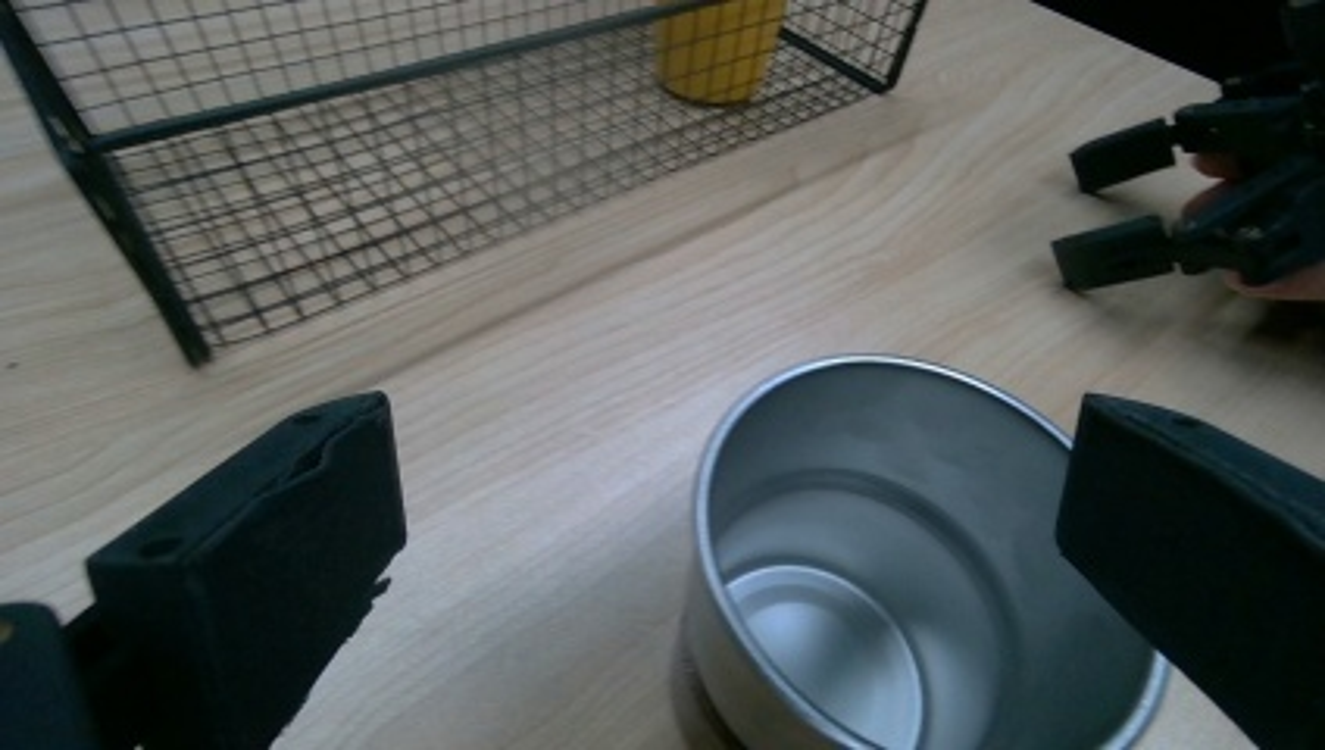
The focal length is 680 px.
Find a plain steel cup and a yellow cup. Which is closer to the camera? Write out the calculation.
Plain steel cup: at (898, 629), depth ~ 18.5 cm
Yellow cup: at (714, 39), depth ~ 32.8 cm
Compare the depths: 18.5 < 32.8
Closer: plain steel cup
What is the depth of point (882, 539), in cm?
17.6
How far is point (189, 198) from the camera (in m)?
0.274
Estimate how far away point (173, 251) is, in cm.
25.3
